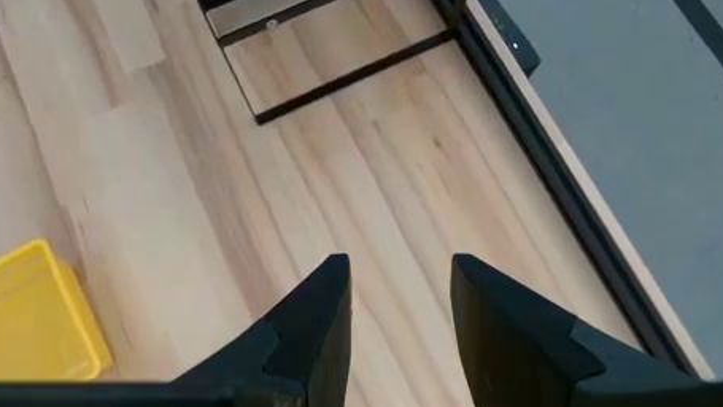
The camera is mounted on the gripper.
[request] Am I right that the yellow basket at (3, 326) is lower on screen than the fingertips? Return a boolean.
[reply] True.
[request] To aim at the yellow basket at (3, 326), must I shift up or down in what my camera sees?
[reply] Down.
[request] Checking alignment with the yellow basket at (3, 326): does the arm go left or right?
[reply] Left.
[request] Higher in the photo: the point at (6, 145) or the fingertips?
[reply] The point at (6, 145).
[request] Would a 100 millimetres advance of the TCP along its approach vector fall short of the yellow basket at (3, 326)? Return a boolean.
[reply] True
